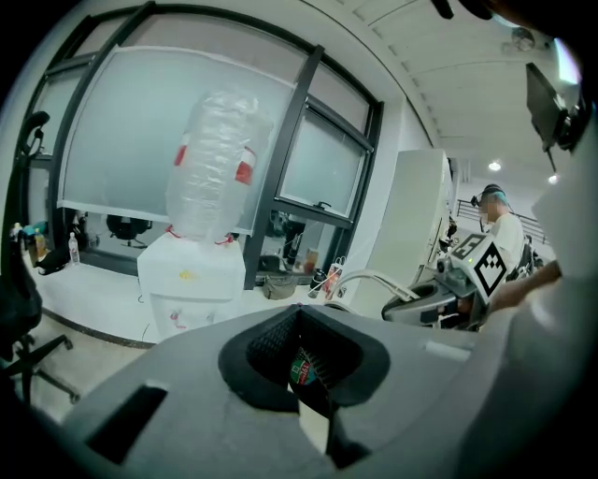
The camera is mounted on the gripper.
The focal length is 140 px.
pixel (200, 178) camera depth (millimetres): 292
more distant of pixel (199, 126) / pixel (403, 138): pixel (403, 138)
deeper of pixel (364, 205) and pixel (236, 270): pixel (364, 205)
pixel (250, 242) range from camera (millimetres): 950
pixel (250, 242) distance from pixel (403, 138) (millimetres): 1719
